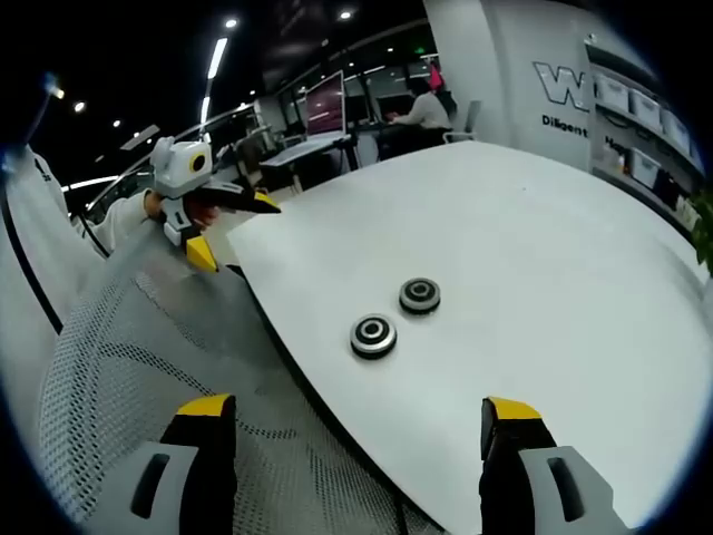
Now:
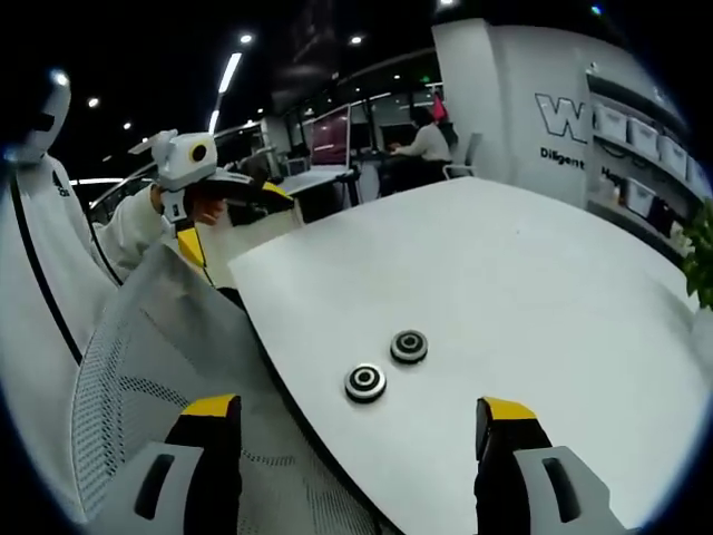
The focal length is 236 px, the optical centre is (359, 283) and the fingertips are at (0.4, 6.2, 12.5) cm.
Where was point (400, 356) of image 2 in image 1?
[410, 305]
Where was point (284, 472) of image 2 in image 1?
[286, 447]
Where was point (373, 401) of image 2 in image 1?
[382, 356]
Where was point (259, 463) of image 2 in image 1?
[258, 436]
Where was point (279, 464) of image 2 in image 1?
[280, 437]
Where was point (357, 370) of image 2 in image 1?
[363, 322]
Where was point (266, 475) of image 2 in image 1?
[267, 451]
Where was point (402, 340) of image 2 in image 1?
[412, 288]
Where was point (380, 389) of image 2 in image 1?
[389, 342]
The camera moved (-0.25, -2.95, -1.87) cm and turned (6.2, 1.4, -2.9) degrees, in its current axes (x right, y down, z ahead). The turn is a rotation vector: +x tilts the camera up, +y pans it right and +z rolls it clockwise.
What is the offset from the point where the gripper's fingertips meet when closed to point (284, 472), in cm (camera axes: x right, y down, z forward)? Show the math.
Same point in image 1: (286, 447)
Lens distortion: too large to triangulate
Depth by eye ~ 14.7 cm
Right of the camera ~ -6.4 cm
Down from the camera ~ 16.2 cm
Offset = (right, down, depth) - fingertips = (-6.4, 16.2, 14.7) - (0.4, 6.2, 12.5) = (-6.8, 10.0, 2.2) cm
If I closed now, would that point be between the fingertips? no
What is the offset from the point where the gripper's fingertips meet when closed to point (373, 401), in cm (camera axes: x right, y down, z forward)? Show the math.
Same point in image 1: (382, 356)
Lens distortion: too large to triangulate
Depth by eye ~ 22.0 cm
Right of the camera ~ 1.5 cm
Down from the camera ~ 12.1 cm
Offset = (right, down, depth) - fingertips = (1.5, 12.1, 22.0) - (0.4, 6.2, 12.5) = (1.1, 5.9, 9.5) cm
If I closed now, would that point be between the fingertips? no
